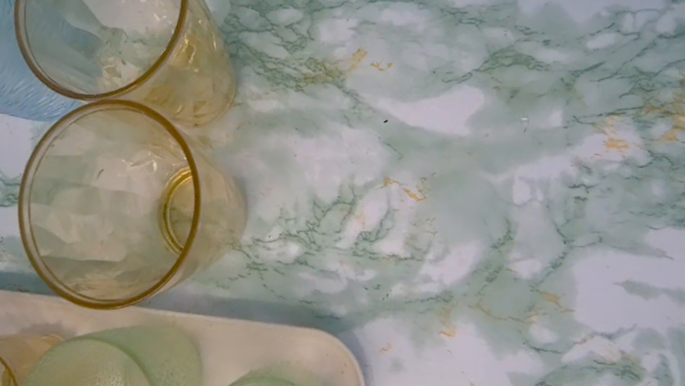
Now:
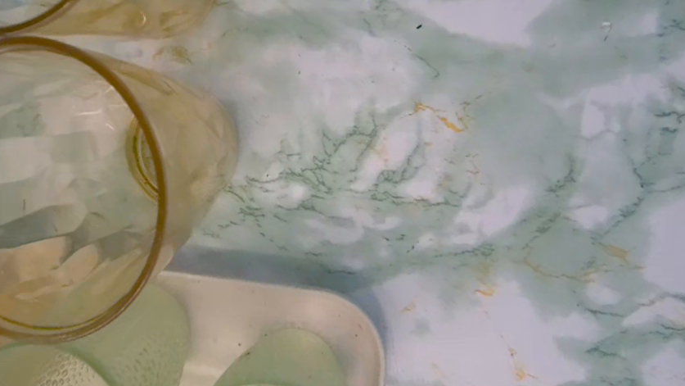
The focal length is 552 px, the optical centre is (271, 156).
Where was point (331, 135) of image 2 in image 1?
[320, 204]
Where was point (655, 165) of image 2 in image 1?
[573, 226]
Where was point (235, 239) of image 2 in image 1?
[241, 290]
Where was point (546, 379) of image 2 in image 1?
out of view
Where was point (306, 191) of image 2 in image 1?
[300, 249]
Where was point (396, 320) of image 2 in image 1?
[375, 359]
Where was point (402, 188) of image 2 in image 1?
[377, 246]
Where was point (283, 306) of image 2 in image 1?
[281, 346]
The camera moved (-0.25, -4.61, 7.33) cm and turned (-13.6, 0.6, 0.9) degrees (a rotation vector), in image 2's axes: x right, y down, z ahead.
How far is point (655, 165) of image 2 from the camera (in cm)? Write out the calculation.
Same point in image 1: (573, 226)
Lens distortion: small
Corrected for the turn = (573, 226) rotated by (13.6, -0.6, -0.9) degrees = (565, 90)
Shift in x = 565 - 655 = -90 px
Pixels from centre = 565 - 271 = 294 px
Depth = (focal length · move right - pixels from centre · move ahead) / shift = (552 · (-0.25) - 294 · 7.33) / (-90) = (-138 - 2155.02) / (-90) = -2293.02 / (-90) = 25.5 cm
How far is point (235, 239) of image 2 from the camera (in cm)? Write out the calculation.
Same point in image 1: (241, 290)
Lens distortion: small, but non-square pixels can throw off triangulation
Depth by eye ≈ 29.4 cm
